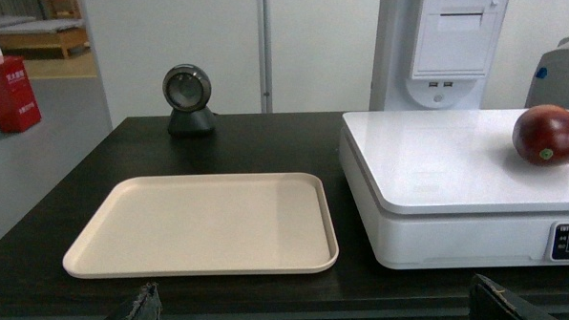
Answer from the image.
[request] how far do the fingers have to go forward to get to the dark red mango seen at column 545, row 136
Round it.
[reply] 29 centimeters
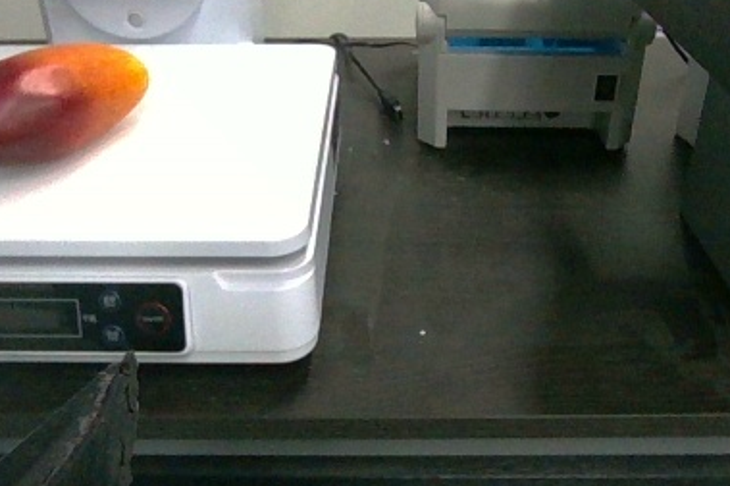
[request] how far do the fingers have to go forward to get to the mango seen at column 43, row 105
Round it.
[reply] 30 centimeters
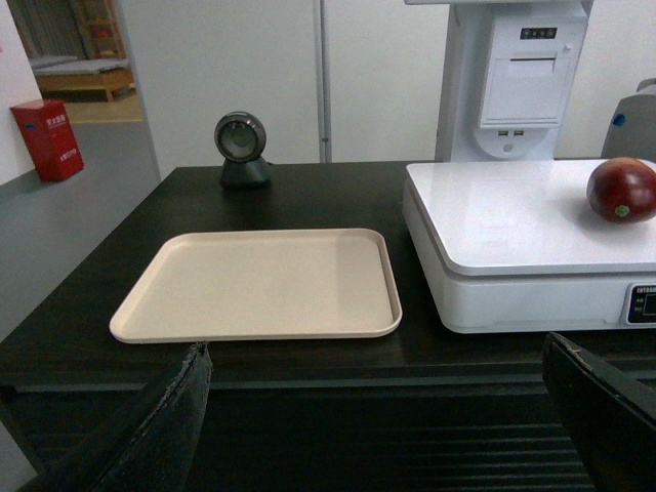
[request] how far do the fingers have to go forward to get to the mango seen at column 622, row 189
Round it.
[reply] 30 centimeters
